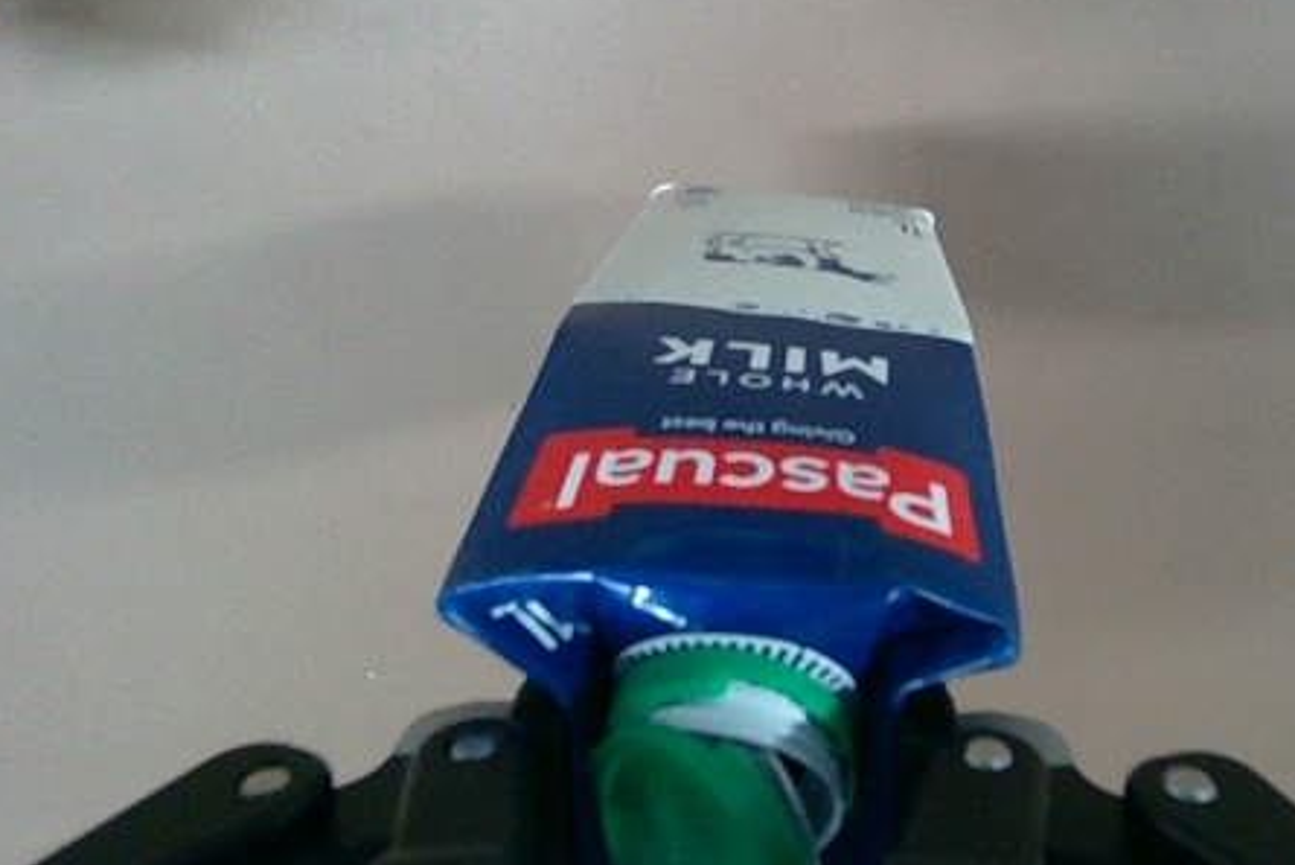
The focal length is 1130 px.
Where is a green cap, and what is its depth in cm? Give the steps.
Pixel: (705, 819)
Edges: (598, 796), (848, 796)
Apparent size = 848 - 598 = 250 px
True size ≈ 2.7 cm
Depth = focal length · true size / apparent size = 1130 · 2.7 / 250 = 12.2 cm
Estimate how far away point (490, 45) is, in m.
0.449
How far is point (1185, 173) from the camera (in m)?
0.468
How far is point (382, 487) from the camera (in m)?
0.502
